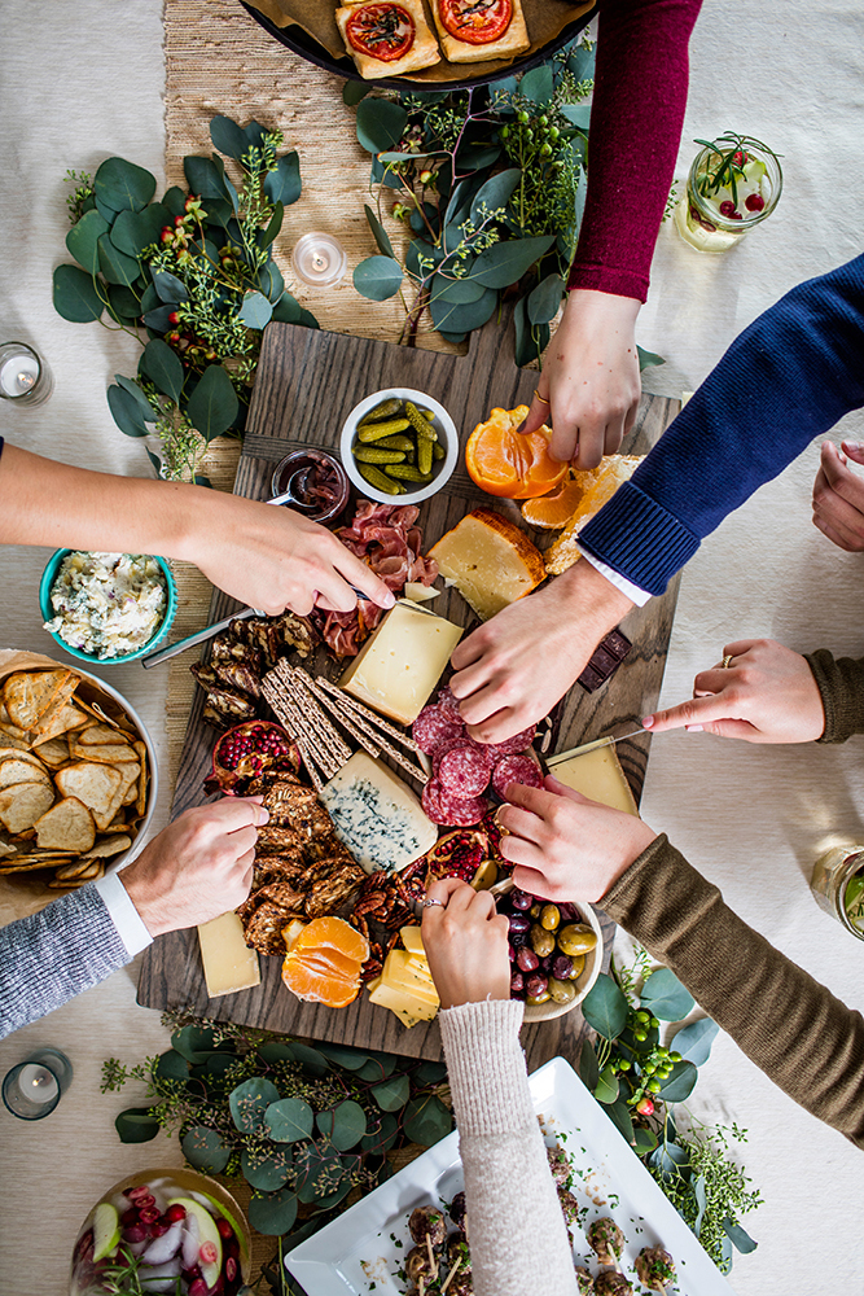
From the lens, the soft cheese slice near <402, 662> is about 81 cm away.
The physical width of the soft cheese slice near <402, 662> comes out to 7 cm.
The breadth of the teal bowl of dip near <95, 656> is about 11 cm.
The width across the white bowl near <438, 425> works out to 9 cm.
